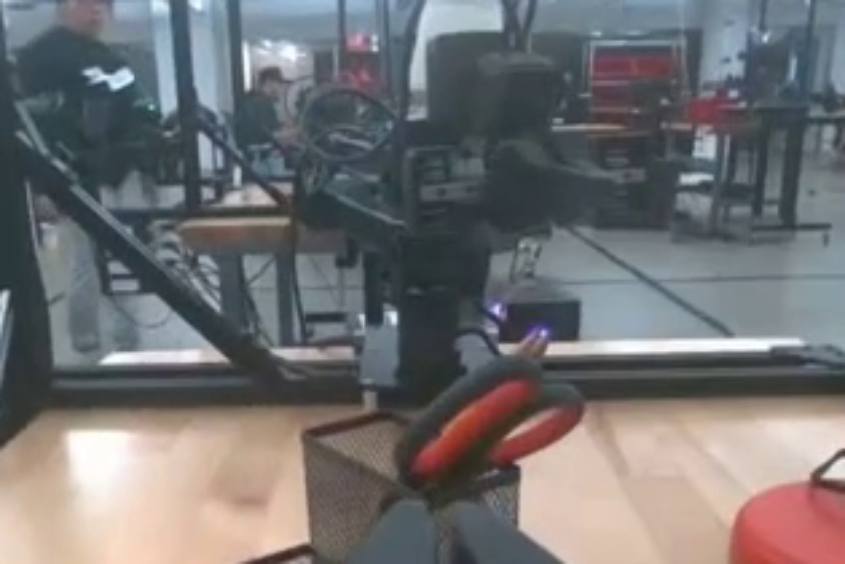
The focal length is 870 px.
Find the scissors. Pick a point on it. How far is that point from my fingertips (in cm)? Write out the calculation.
Where the fingertips would meet: at (452, 552), depth ≈ 10.9 cm
Scissors: at (505, 412), depth ≈ 33.5 cm
Ahead = object depth - fingertip depth = 33.5 - 10.9 = 22.6 cm
Right of the fingertips ≈ 4.2 cm
Down from the fingertips ≈ -1.5 cm
Straight-line distance = sqrt(ahead^2 + right^2 + down^2) = sqrt(22.6^2 + 4.2^2 + (-1.5)^2) = 23.0 cm
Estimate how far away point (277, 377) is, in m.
0.767
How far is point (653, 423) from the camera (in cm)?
69.8
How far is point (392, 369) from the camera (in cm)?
78.1
